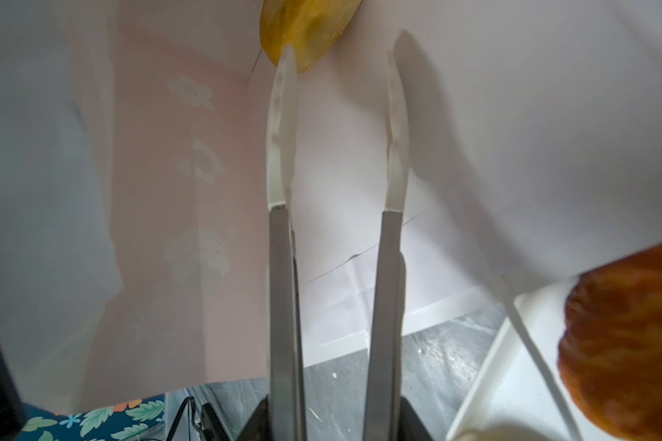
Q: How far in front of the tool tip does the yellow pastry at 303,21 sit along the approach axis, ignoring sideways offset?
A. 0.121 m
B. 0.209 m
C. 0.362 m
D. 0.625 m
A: A
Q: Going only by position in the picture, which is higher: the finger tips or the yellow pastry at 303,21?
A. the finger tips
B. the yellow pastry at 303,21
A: B
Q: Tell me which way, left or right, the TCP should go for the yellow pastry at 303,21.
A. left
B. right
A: A
